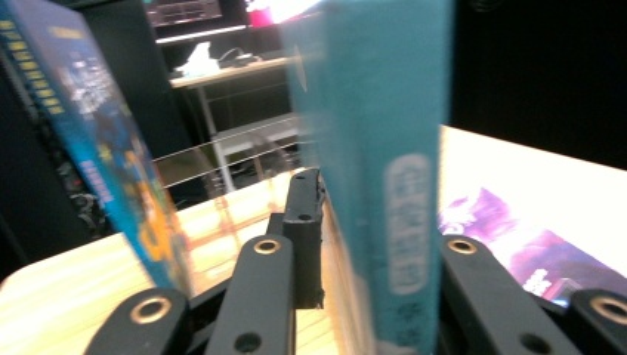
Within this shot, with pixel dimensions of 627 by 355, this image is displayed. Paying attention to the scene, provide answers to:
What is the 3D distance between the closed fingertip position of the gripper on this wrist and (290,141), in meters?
0.379

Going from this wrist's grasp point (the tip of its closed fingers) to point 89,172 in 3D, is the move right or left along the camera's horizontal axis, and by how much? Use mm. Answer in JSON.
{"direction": "left", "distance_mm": 148}

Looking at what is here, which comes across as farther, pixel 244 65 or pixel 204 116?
pixel 204 116

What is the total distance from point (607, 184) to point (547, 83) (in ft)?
3.375

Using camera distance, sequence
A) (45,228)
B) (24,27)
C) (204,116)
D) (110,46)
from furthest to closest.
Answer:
(204,116) → (110,46) → (45,228) → (24,27)

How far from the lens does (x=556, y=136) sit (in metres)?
1.267

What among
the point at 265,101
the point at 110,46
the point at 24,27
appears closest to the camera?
the point at 24,27

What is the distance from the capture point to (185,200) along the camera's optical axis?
71.99 inches

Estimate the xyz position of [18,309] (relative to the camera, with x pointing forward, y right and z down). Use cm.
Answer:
(38.3, -35.5, 15.7)

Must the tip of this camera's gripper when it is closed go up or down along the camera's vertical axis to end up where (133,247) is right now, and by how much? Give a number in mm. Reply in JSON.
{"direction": "down", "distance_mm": 41}

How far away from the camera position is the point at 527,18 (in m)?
1.230

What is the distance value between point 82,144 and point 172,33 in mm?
1700

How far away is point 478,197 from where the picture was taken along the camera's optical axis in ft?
1.064

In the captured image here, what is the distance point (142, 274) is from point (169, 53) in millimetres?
1541

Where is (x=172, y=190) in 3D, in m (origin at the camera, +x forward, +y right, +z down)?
(1.827, -0.813, 0.066)

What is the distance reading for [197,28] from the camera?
1.666 m

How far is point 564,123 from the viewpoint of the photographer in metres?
1.228

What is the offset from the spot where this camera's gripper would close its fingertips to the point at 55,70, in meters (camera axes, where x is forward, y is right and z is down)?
(0.071, -0.160, -0.070)

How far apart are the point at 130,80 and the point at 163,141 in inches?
12.36

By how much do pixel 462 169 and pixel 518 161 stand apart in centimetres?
8.8

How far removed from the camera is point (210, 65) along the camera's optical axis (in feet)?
4.685

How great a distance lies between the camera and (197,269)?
0.398m

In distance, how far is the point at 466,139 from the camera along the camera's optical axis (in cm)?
62.0

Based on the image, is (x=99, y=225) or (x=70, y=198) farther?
(x=99, y=225)

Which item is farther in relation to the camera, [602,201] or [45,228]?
[45,228]

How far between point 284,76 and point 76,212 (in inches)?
51.64

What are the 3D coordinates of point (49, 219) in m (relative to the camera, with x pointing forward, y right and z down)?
(1.277, -1.064, 0.165)
